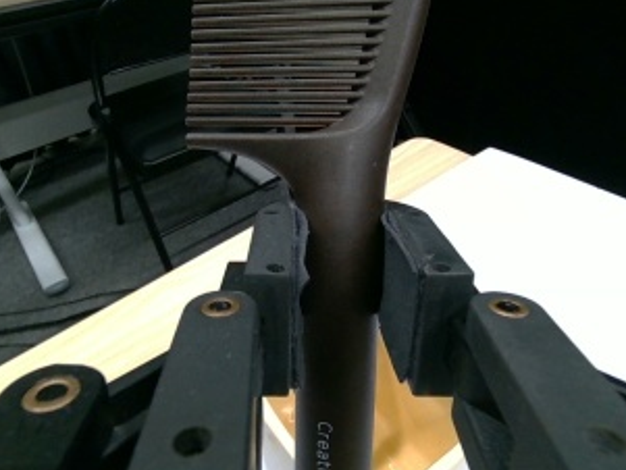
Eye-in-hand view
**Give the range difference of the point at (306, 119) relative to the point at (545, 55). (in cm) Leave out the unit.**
-93.0

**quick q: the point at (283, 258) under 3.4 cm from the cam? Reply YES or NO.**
NO

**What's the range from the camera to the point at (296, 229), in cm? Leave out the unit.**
9.5

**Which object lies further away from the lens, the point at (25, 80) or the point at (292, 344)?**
point at (25, 80)

